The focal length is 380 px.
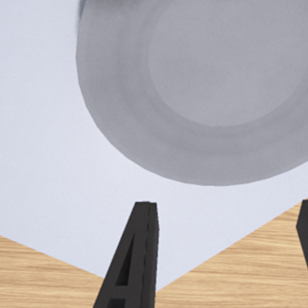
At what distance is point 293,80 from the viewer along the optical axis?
207 mm

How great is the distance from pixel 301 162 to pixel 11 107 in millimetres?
174

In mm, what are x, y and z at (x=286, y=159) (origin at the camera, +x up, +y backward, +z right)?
(-4, -226, 81)

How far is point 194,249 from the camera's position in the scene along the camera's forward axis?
0.317m

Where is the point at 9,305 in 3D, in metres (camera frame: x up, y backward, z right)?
(-0.142, -0.370, -0.135)

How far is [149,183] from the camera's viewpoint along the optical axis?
0.872 ft

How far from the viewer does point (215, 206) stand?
0.927 feet

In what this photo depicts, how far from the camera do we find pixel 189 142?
0.229m

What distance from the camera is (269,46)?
19.5 cm

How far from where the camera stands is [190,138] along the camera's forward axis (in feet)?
0.750

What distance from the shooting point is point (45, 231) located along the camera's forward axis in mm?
298

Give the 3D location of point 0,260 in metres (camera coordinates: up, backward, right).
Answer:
(-0.087, -0.322, -0.125)

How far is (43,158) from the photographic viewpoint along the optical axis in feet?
0.820
